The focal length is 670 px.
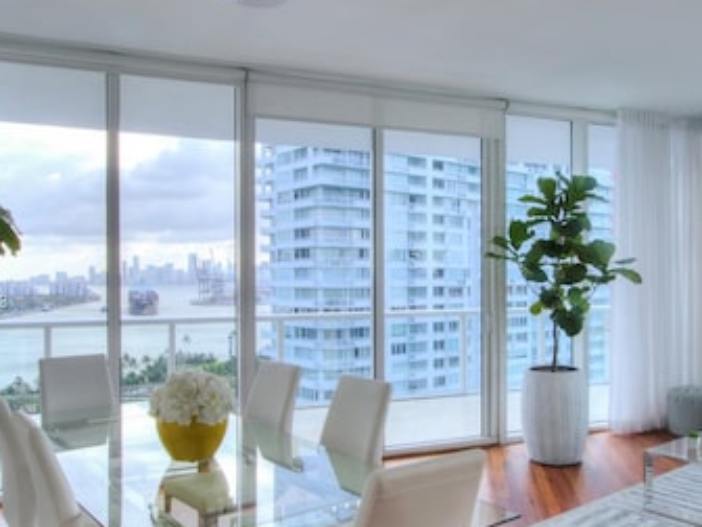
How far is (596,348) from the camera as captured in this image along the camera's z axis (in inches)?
241

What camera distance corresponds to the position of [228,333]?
456cm

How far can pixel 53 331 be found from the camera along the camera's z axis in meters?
4.31

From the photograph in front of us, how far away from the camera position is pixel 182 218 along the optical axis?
14.7 ft

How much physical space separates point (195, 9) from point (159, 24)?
0.32 meters

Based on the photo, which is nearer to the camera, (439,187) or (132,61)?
(132,61)

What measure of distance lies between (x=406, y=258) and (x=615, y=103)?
2193 mm

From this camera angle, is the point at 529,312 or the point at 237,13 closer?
the point at 237,13

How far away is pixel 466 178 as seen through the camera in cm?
530

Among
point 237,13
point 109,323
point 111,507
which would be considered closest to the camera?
point 111,507

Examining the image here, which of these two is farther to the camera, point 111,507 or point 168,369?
point 168,369

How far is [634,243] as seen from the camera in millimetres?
5636

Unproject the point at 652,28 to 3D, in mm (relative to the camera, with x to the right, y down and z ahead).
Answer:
(1683, -1301, 3681)

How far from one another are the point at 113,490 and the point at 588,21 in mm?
3212

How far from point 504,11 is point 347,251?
6.67 ft

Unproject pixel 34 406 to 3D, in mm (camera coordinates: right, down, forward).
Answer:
(-1954, 901, 4337)

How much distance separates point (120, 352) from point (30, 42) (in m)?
1.85

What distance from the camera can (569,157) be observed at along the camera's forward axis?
224 inches

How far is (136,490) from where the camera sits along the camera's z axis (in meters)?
2.37

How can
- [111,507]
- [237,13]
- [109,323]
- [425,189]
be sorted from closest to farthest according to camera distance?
1. [111,507]
2. [237,13]
3. [109,323]
4. [425,189]

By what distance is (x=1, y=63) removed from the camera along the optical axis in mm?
4135

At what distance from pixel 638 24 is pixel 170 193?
2966 millimetres

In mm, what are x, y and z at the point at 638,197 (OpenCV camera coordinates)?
(2488, -565, 5649)
